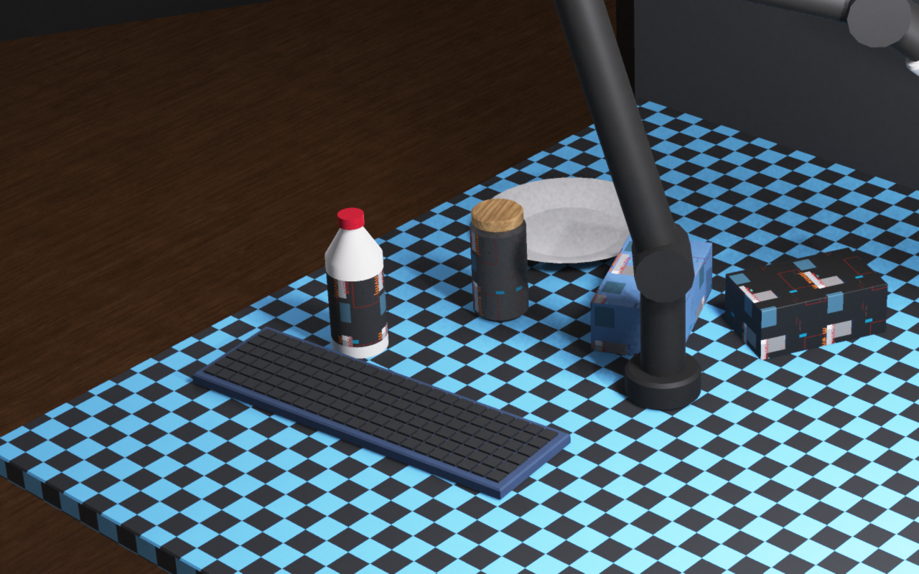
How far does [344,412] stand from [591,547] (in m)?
0.361

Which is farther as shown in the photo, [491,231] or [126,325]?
[126,325]

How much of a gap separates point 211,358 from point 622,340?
1.571 ft

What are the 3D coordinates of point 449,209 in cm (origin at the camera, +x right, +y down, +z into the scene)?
(-1.2, -9.9, 312.1)

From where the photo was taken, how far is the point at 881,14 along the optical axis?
2433mm

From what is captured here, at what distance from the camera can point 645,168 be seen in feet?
8.375

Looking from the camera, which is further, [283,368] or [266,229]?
[266,229]

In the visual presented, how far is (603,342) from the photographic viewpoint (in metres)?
2.786

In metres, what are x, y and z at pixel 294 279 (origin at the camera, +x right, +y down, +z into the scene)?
(-0.331, -0.015, 4.837)

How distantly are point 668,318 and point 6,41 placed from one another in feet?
11.920

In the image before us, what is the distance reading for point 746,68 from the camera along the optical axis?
10.604 ft

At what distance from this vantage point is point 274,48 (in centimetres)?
584.7

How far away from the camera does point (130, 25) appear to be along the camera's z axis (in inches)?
236.61

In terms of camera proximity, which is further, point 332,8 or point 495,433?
point 332,8

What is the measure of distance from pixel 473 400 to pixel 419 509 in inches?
7.78

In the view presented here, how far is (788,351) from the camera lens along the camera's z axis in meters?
2.770

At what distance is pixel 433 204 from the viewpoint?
5093 mm
